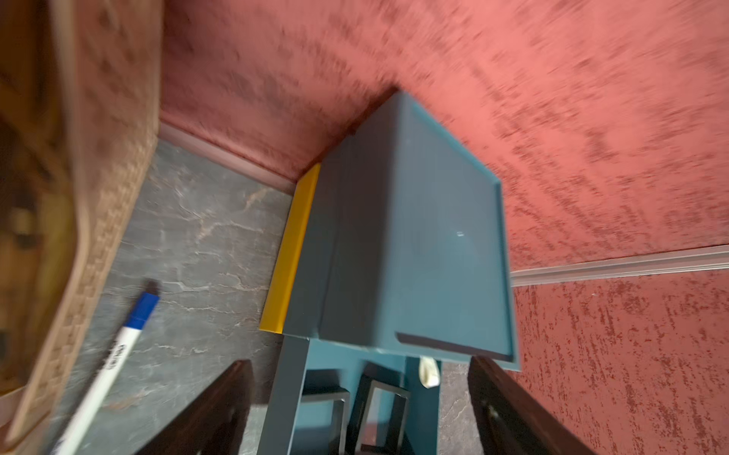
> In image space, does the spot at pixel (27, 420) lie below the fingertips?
Yes.
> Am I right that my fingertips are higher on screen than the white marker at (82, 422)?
Yes.
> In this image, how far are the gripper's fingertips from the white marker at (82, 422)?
0.274m.
